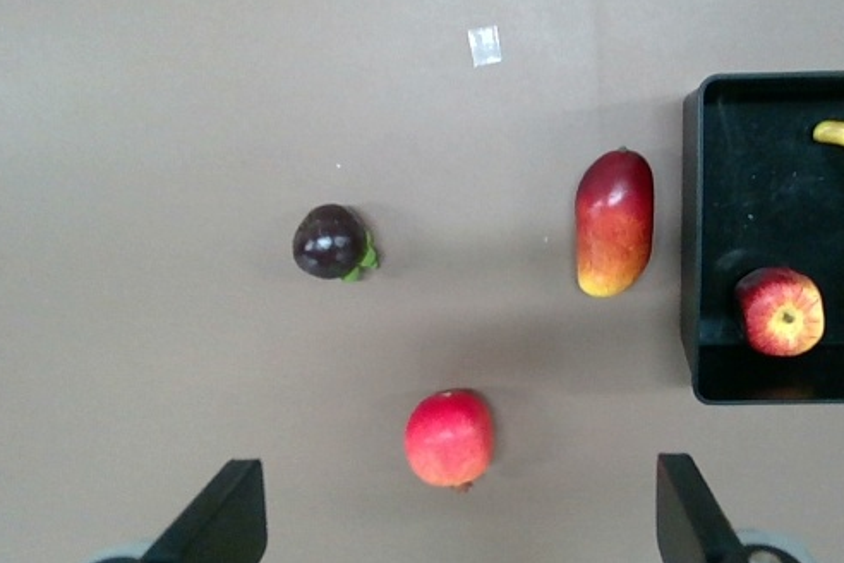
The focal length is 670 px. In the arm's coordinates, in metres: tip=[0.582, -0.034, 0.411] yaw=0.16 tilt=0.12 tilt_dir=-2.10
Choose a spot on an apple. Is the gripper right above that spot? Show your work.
Apple: at (779, 311)
Where the gripper would land: (531, 206)
Gap right in the image ≈ 0.193 m
Gap up in the image ≈ -0.073 m
Image right, in the arm's axes = (cos(yaw), sin(yaw)) = (cos(0.16), sin(0.16)) = (0.987, 0.159)
Image up, in the arm's axes = (-sin(yaw), cos(yaw)) = (-0.159, 0.987)
Move = gap right × image right + gap up × image up = 0.193 × (0.987, 0.159) + (-0.073) × (-0.159, 0.987) = (0.202, -0.041) m
Target = tip + move = (0.582, -0.034) + (0.202, -0.041) = (0.784, -0.075) m
Distance to move = √(0.202² + (-0.041)²) = 0.206 m
Lined up (within 0.02 m)? 0.206 ≥ 0.02, so no
